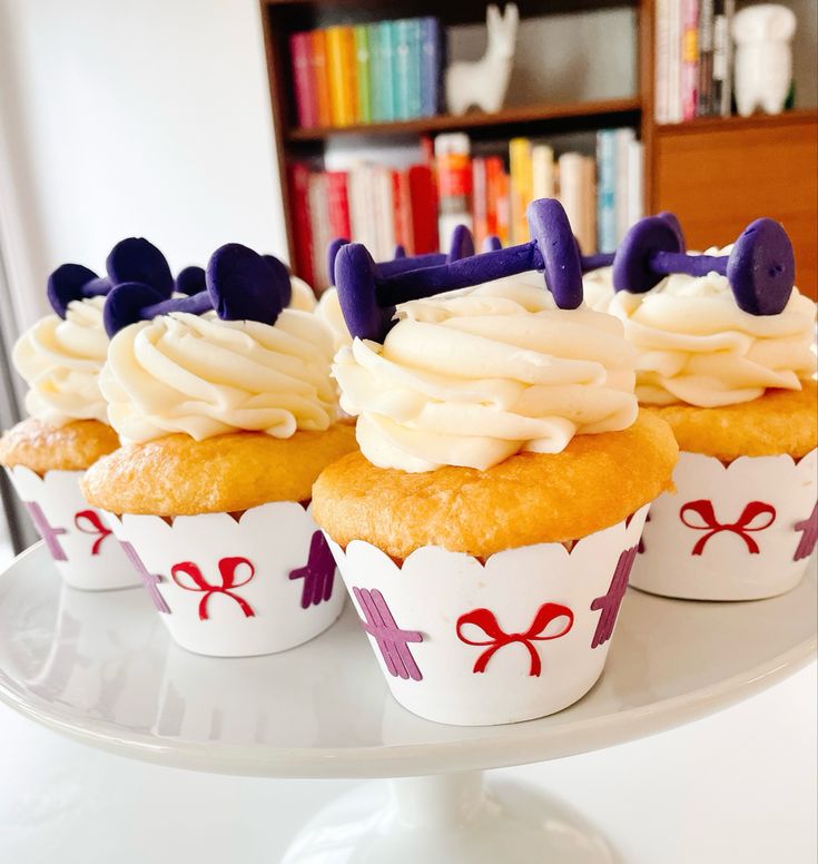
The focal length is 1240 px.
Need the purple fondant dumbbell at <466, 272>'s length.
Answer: 5.0 cm.
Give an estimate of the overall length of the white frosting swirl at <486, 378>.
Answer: 6.1 cm.
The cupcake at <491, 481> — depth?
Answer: 25.0 cm.
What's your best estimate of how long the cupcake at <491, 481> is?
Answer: 10.8 cm.
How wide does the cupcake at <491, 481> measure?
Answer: 7.3 cm.
